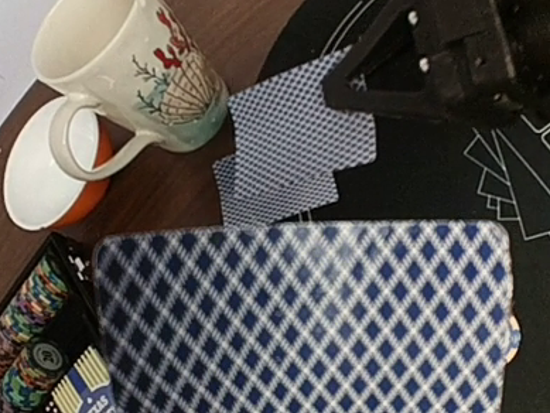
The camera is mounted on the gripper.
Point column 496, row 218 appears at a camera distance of 27.2 centimeters.
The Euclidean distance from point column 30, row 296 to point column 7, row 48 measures 29.9 centimeters.
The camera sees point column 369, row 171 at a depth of 31.3 centimeters.
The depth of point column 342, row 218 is 31.1 centimeters.
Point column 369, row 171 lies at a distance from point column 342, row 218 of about 3.6 centimeters.
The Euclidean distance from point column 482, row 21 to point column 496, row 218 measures 17.4 centimeters.
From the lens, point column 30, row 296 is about 34.8 centimeters away.
